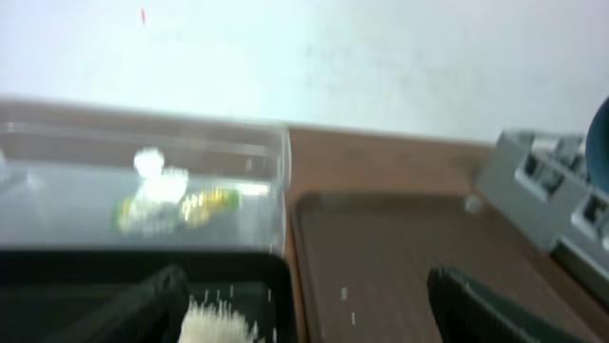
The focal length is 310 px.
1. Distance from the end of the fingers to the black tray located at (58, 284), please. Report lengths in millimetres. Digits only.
270
